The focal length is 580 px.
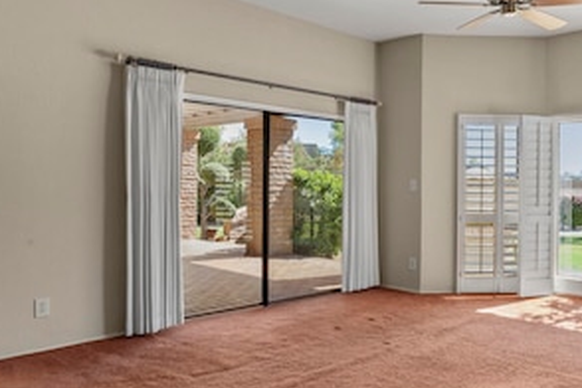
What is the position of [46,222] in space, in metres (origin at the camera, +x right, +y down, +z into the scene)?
(-1.64, 0.20, 4.40)

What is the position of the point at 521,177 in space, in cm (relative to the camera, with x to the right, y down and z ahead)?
(249, -18, 588)

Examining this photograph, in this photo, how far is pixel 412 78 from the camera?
6.26 metres

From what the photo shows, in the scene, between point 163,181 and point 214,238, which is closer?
point 163,181

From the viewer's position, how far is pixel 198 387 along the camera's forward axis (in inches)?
139

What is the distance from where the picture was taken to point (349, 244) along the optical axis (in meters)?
6.30

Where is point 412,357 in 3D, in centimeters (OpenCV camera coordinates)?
(86, 114, 393)

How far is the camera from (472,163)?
240 inches

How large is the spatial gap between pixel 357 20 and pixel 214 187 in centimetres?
218

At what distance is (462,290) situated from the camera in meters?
6.11

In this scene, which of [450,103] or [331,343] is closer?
[331,343]

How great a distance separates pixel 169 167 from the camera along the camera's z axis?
485 centimetres

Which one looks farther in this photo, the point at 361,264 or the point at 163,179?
the point at 361,264

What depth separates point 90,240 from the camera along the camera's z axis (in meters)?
4.62

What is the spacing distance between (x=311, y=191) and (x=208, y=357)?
2497 millimetres

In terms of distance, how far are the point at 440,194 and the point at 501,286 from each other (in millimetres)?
1202

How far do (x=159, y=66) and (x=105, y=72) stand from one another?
1.25 ft

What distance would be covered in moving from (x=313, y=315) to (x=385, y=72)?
2.96m

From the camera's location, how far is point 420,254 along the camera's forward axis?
6198 mm

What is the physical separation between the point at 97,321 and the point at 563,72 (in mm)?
5038

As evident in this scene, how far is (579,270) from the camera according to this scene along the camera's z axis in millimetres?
5868
